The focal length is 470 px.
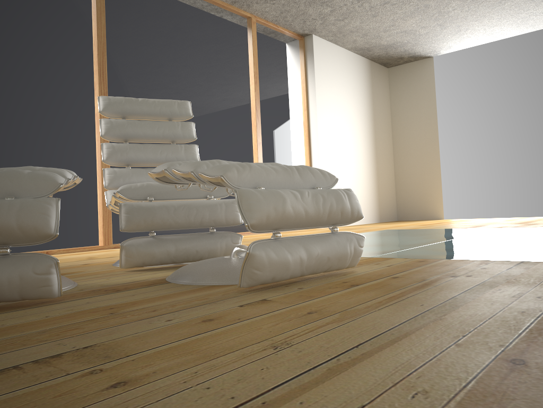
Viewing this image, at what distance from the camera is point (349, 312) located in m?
1.03

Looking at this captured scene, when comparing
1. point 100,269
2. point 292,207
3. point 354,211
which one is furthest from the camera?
point 100,269

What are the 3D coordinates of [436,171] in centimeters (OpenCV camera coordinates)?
(247, -28, 704)

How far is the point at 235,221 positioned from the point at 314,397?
1665 mm

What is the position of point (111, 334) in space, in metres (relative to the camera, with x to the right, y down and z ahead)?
(-0.32, 0.29, 0.93)

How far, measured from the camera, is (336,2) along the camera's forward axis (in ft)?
16.6

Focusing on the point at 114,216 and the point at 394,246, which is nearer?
the point at 394,246

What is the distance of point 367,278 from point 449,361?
848 mm

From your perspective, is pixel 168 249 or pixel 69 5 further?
pixel 69 5

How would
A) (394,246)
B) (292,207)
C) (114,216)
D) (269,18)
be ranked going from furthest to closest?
(269,18) > (114,216) > (394,246) > (292,207)

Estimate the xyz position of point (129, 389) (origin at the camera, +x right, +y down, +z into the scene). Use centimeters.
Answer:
(-19, 27, 63)

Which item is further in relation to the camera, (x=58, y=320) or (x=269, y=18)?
(x=269, y=18)

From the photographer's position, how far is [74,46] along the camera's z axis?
364 cm

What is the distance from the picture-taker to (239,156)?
4.98 metres

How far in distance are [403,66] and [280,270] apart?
670 cm

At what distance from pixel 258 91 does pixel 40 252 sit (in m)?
2.89

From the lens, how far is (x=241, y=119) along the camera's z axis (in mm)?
5035

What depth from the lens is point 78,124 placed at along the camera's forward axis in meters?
3.62

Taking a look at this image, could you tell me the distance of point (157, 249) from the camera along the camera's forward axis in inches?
81.4

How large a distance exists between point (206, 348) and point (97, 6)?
3.70 meters

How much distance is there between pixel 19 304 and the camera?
53.1 inches

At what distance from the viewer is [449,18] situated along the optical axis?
222 inches

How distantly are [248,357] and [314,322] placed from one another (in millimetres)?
244
